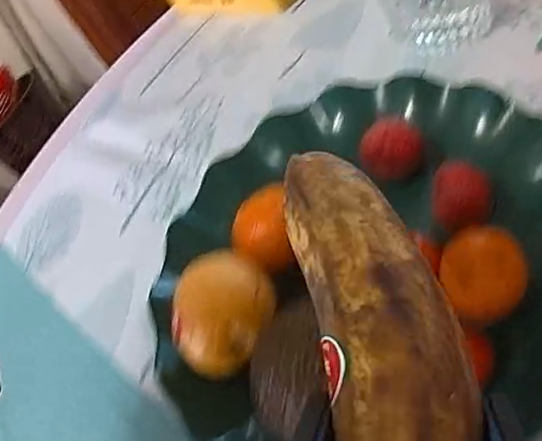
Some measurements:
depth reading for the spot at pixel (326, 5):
43.2 cm.
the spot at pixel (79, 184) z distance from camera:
44.0 cm.
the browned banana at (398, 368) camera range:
9.7 cm.
